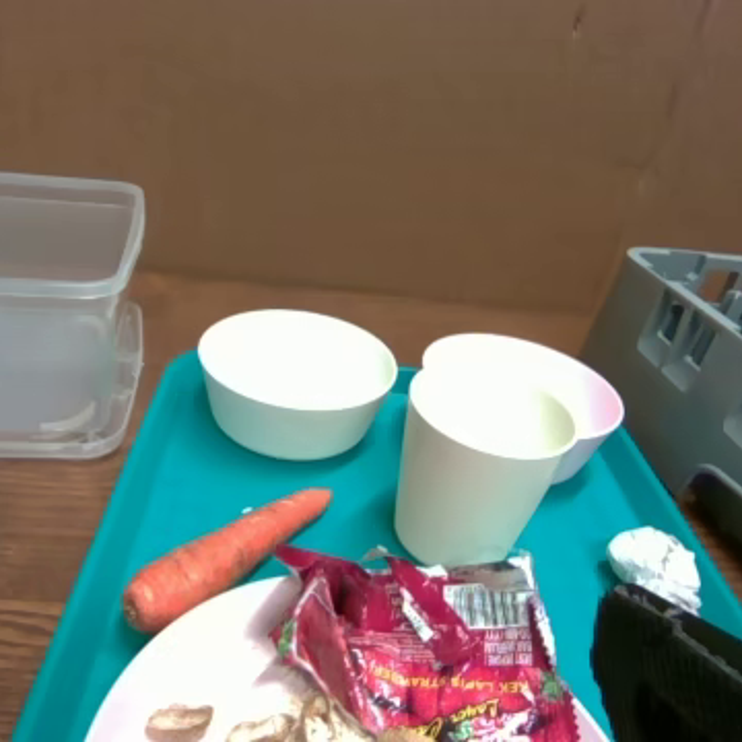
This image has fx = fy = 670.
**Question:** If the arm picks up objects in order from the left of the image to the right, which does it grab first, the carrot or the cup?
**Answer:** The carrot.

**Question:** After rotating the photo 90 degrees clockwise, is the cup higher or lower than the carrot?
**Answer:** Lower.

